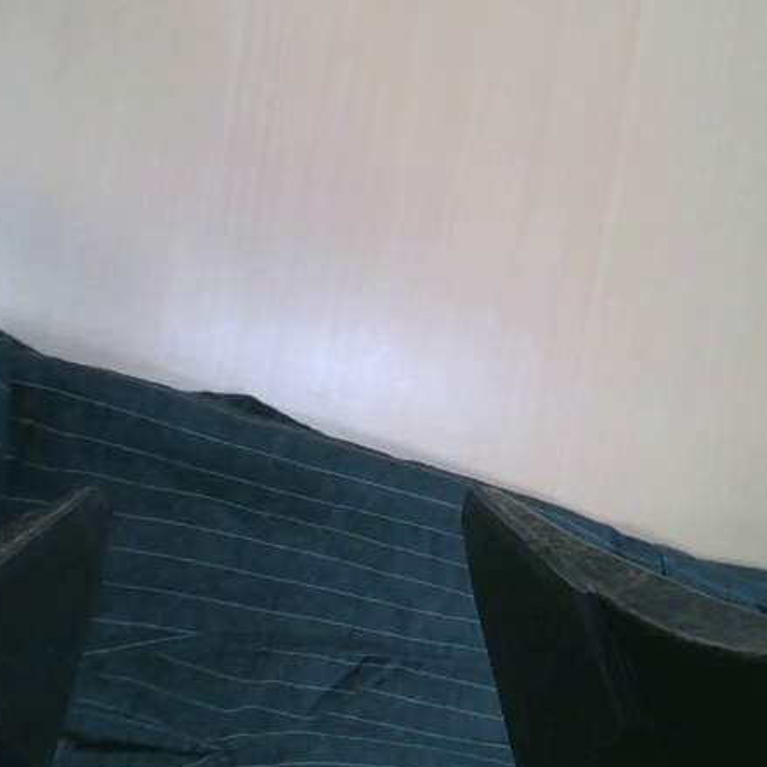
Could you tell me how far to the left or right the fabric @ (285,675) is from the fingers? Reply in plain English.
Compared with the fingertips, the fabric @ (285,675) sits off to the side by 0.4cm to the left.
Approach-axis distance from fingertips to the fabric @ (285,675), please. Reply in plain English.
For the fingertips to be even with the fabric @ (285,675), the arm must advance 0.5cm.
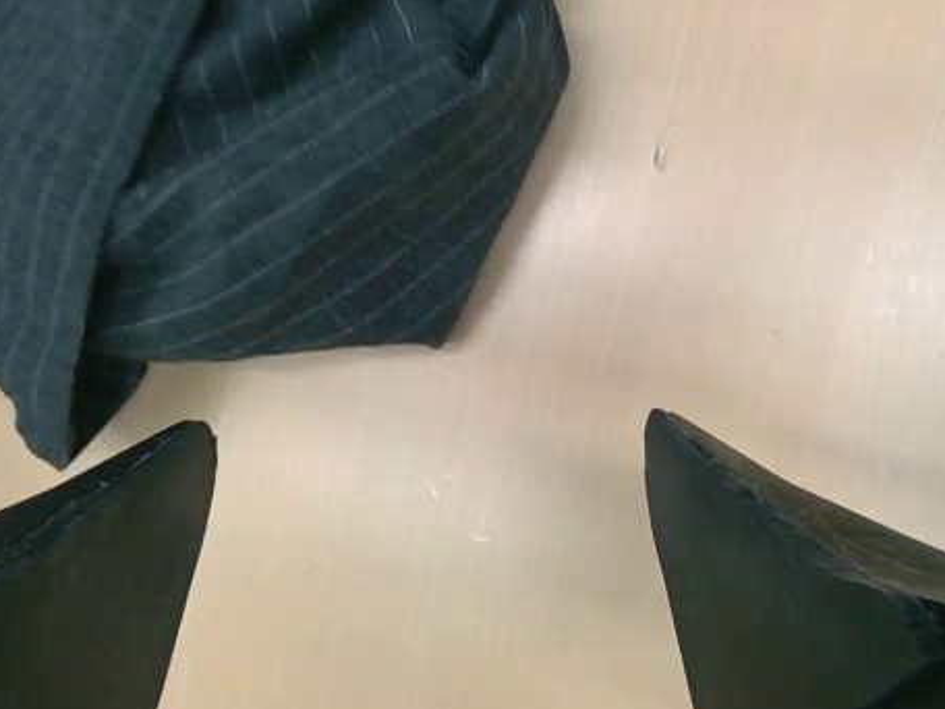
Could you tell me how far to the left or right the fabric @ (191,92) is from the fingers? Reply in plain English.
Compared with the fingertips, the fabric @ (191,92) sits off to the side by 7.5cm to the left.
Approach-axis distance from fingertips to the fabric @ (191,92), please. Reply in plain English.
For the fingertips to be even with the fabric @ (191,92), the arm must advance 13.7cm.
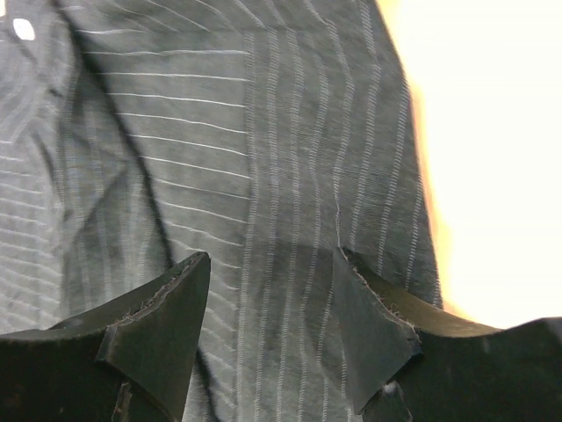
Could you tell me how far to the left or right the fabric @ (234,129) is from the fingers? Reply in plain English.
Compared with the fingertips, the fabric @ (234,129) sits off to the side by 1.7cm to the left.
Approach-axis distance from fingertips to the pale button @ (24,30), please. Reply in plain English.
For the fingertips to be even with the pale button @ (24,30), the arm must advance 13.9cm.
